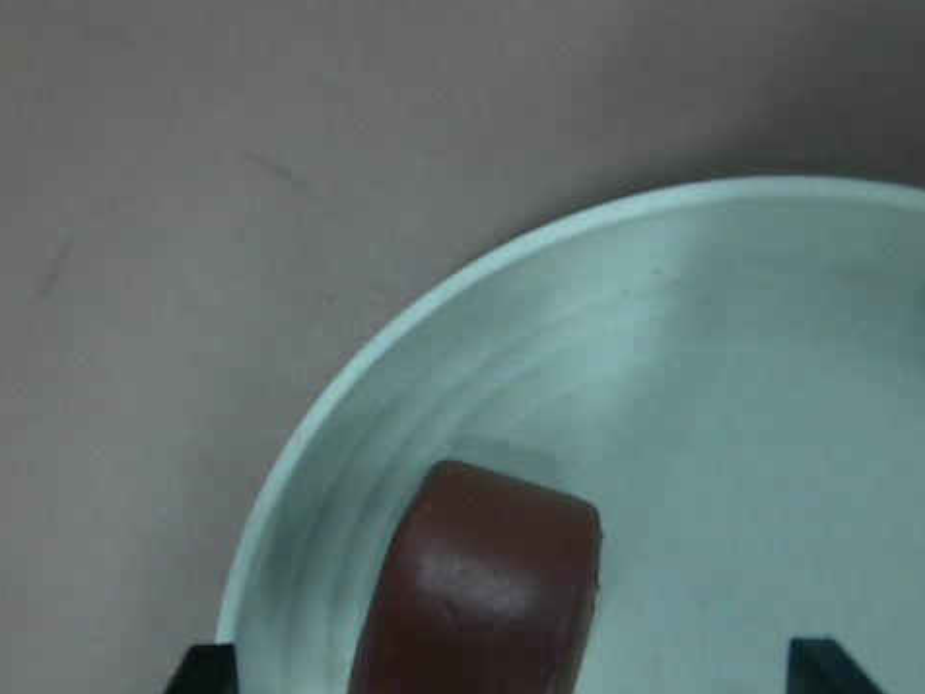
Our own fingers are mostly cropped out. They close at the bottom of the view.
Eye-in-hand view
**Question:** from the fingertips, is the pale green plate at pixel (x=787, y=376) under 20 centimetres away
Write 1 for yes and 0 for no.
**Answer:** 1

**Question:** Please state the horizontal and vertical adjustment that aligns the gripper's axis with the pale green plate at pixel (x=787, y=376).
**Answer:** 5.4 centimetres to the right, then 4.9 centimetres up

